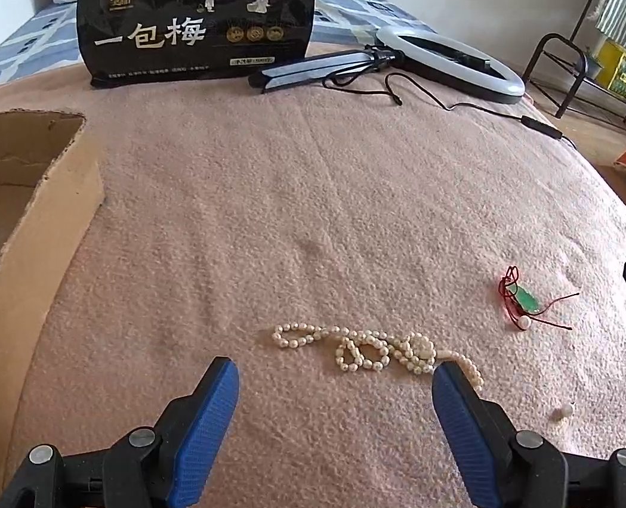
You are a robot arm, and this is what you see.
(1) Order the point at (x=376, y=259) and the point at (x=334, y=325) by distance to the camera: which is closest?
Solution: The point at (x=334, y=325)
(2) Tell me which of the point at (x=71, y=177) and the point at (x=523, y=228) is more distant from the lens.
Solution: The point at (x=523, y=228)
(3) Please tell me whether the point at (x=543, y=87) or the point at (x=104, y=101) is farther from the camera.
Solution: The point at (x=543, y=87)
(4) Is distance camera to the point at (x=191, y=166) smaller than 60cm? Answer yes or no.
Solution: Yes
